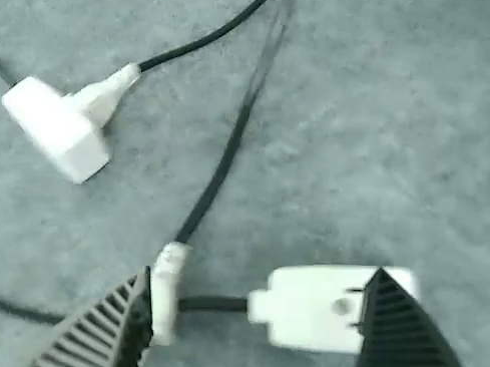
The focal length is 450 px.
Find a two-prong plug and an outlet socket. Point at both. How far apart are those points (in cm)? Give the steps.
Two-prong plug: at (56, 134), depth ≈ 19.1 cm
Outlet socket: at (317, 308), depth ≈ 16.1 cm
Offset across the image ≈ 12.2 cm
Depth offset = 19.1 − 16.1 = 3.0 cm
Straight-line distance = √(offset across the image² + depth offset²) = √(12.2² + 3.0²) = 12.6 cm
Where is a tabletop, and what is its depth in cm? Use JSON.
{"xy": [423, 110], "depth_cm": 20.9}
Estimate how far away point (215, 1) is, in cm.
25.3
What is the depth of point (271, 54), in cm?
23.3
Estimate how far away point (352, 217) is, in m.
0.192
